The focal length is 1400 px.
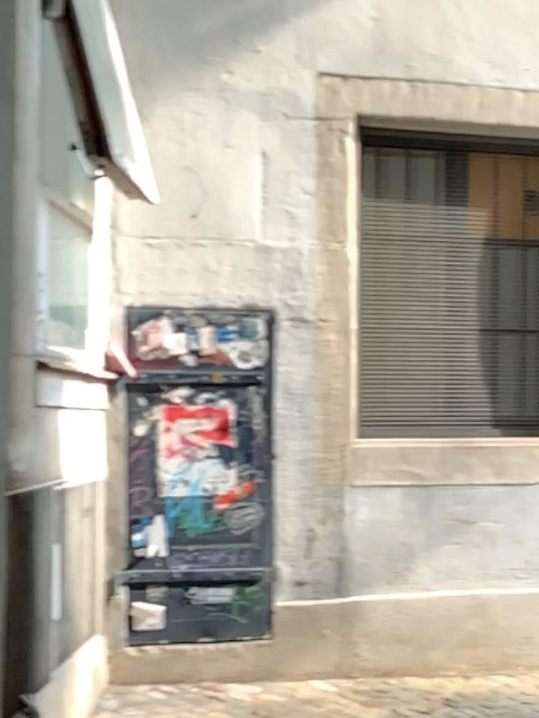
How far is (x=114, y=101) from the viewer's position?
456 cm

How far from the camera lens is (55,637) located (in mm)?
4268

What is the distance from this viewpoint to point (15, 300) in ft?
12.3

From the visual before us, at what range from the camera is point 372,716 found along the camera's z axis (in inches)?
188

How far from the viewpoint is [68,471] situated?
4563mm
